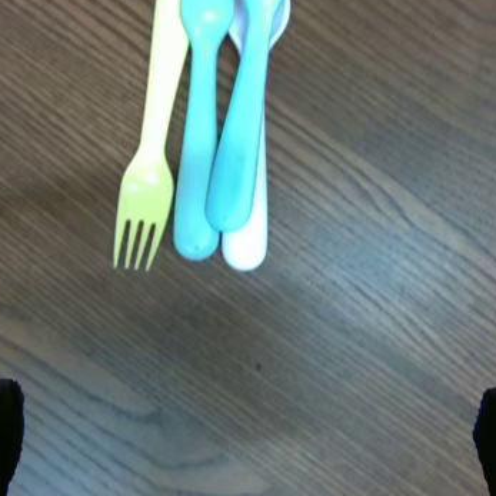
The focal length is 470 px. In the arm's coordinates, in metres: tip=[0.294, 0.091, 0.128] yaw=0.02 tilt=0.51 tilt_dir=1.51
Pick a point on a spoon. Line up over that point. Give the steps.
Spoon: at (246, 240)
Going straight down, the gripper lands at: (238, 321)
Error right in the picture: about 0.003 m
Error up in the picture: about 0.040 m
Picture right, in the arm's axes = (cos(yaw), sin(yaw)) = (cos(0.02), sin(0.02)) = (1.000, 0.020)
Picture up, in the arm's axes = (-sin(yaw), cos(yaw)) = (-0.020, 1.000)
Move = error right * picture right + error up * picture up = 0.003 * (1.000, 0.020) + 0.040 * (-0.020, 1.000) = (0.002, 0.040) m
Goal = tip + move = (0.294, 0.091) + (0.002, 0.040) = (0.296, 0.131) m
Length of the move = sqrt(0.002^2 + 0.040^2) = 0.040 m
Lined up before moving (within 0.02 m)? 0.040 >= 0.02, so no
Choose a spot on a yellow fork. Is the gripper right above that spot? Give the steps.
Yellow fork: at (145, 195)
Going straight down, the gripper lands at: (238, 321)
Error right in the picture: about -0.047 m
Error up in the picture: about 0.062 m
Picture right, in the arm's axes = (cos(yaw), sin(yaw)) = (cos(0.02), sin(0.02)) = (1.000, 0.020)
Picture up, in the arm's axes = (-sin(yaw), cos(yaw)) = (-0.020, 1.000)
Move = error right * picture right + error up * picture up = -0.047 * (1.000, 0.020) + 0.062 * (-0.020, 1.000) = (-0.048, 0.061) m
Goal = tip + move = (0.294, 0.091) + (-0.048, 0.061) = (0.246, 0.152) m
Length of the move = sqrt((-0.048)^2 + 0.061^2) = 0.078 m
Lined up (within 0.02 m)? 0.078 >= 0.02, so no
